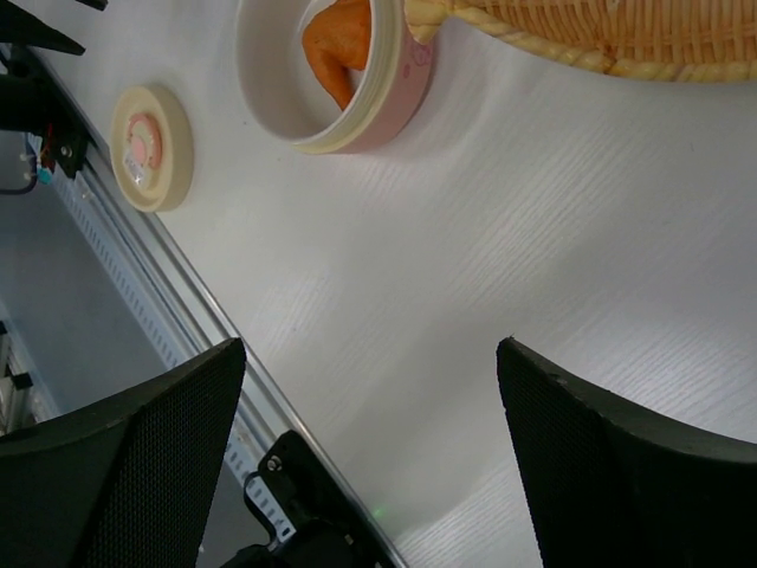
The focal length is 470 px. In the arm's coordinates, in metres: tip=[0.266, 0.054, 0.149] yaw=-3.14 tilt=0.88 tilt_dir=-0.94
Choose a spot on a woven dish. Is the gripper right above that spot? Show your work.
Woven dish: at (658, 40)
Spot straight below the gripper: (510, 285)
Offset right in the picture ~ 0.061 m
Offset up in the picture ~ 0.112 m
Picture right, in the arm's axes = (cos(yaw), sin(yaw)) = (cos(-3.14), sin(-3.14)) = (-1.000, -0.002)
Picture up, in the arm's axes = (-sin(yaw), cos(yaw)) = (0.002, -1.000)
Move = offset right * picture right + offset up * picture up = 0.061 * (-1.000, -0.002) + 0.112 * (0.002, -1.000) = (-0.061, -0.112) m
Goal = tip + move = (0.266, 0.054) + (-0.061, -0.112) = (0.205, -0.058) m
Distance to move = sqrt((-0.061)**2 + (-0.112)**2) = 0.128 m
Lined up (within 0.02 m)? 0.128 >= 0.02, so no
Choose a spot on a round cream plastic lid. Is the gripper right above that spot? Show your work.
Round cream plastic lid: at (159, 188)
Spot straight below the gripper: (510, 285)
Offset right in the picture ~ -0.342 m
Offset up in the picture ~ 0.053 m
Picture right, in the arm's axes = (cos(yaw), sin(yaw)) = (cos(-3.14), sin(-3.14)) = (-1.000, -0.002)
Picture up, in the arm's axes = (-sin(yaw), cos(yaw)) = (0.002, -1.000)
Move = offset right * picture right + offset up * picture up = -0.342 * (-1.000, -0.002) + 0.053 * (0.002, -1.000) = (0.342, -0.052) m
Goal = tip + move = (0.266, 0.054) + (0.342, -0.052) = (0.608, 0.002) m
Distance to move = sqrt(0.342**2 + (-0.052)**2) = 0.346 m
Lined up (within 0.02 m)? 0.346 >= 0.02, so no
